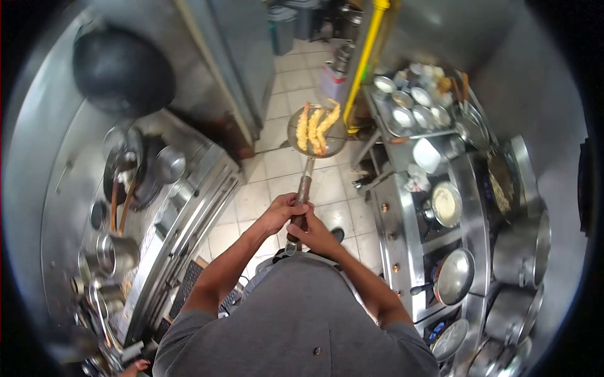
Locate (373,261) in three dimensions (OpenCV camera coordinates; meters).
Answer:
(0.599, 0.592, 1.379)

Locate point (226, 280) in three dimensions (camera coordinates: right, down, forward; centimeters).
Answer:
(-16.3, 21.2, 38.2)

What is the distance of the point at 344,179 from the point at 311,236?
47.46 inches

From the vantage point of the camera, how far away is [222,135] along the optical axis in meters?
1.145

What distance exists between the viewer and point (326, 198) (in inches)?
59.62

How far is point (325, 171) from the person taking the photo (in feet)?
5.166

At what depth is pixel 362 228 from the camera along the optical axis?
1.460 metres

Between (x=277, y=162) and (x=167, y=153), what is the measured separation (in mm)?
970

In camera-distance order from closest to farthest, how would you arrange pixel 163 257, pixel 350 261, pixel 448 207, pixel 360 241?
pixel 350 261 → pixel 448 207 → pixel 163 257 → pixel 360 241

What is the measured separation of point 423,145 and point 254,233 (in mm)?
818

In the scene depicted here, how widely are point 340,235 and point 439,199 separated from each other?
2.774 feet

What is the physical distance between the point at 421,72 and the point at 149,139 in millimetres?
1475

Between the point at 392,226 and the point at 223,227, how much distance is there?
127.4cm

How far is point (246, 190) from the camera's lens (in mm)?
1546

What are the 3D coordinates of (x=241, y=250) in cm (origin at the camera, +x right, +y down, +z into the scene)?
(-13.1, 14.6, 42.1)

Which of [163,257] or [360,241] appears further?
[360,241]

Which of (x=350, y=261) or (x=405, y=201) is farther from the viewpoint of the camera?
(x=405, y=201)

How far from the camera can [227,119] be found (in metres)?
1.026

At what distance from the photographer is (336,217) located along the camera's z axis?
57.96 inches

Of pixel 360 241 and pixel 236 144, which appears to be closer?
pixel 236 144

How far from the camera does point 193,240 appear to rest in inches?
53.75

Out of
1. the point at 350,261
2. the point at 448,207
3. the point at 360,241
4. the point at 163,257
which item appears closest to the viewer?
the point at 350,261

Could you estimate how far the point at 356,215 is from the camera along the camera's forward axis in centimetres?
148.0
